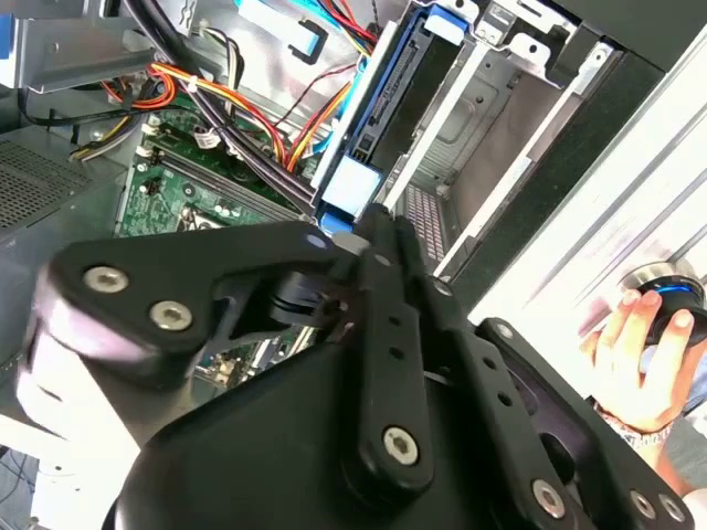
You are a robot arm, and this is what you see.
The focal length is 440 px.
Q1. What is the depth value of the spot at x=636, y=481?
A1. 8.5 centimeters

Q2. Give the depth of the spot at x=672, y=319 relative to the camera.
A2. 35.8 centimeters

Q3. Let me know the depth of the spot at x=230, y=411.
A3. 6.5 centimeters

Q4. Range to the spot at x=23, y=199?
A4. 30.3 centimeters

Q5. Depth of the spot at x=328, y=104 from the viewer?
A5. 29.0 centimeters

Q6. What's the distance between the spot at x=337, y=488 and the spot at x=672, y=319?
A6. 39.9 centimeters

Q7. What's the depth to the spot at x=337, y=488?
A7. 6.2 centimeters

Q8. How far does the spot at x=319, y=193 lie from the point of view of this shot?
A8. 23.1 centimeters

